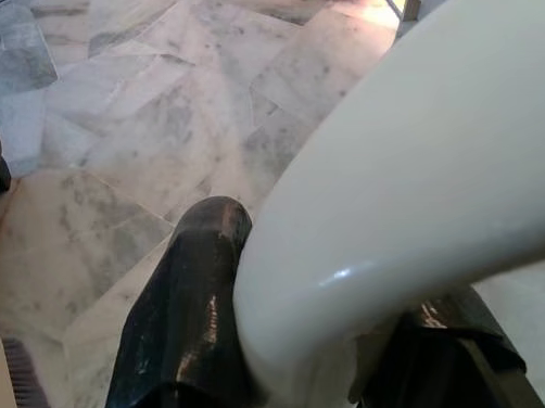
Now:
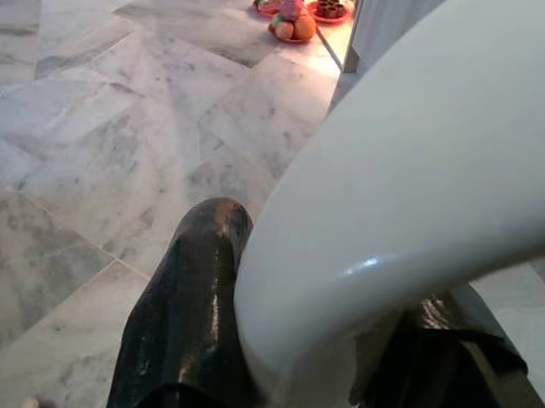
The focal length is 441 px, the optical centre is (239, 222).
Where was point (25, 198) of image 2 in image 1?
[88, 174]
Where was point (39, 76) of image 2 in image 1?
[93, 54]
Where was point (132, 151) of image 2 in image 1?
[187, 121]
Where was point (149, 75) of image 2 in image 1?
[198, 43]
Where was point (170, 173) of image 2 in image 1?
[225, 140]
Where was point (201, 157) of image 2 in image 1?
[255, 123]
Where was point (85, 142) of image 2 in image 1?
[140, 116]
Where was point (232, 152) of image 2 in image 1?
[287, 115]
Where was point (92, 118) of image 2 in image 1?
[146, 91]
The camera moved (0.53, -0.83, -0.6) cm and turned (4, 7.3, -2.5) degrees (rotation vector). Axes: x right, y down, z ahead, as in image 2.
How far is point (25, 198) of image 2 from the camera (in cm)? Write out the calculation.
Same point in image 1: (88, 174)
Lens distortion: small
Corrected for the turn = (88, 174) rotated by (-4, -7.3, 2.5) degrees = (25, 195)
Parallax in y = 195 − 198 = -3 px, too small to triangulate
Estimated depth ≈ 103.3 cm
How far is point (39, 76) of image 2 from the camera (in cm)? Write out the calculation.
Same point in image 1: (93, 54)
Lens distortion: small
Corrected for the turn = (93, 54) rotated by (-4, -7.3, 2.5) degrees = (39, 73)
Parallax in y = 73 − 76 = -3 px, too small to triangulate
Estimated depth ≈ 132.9 cm
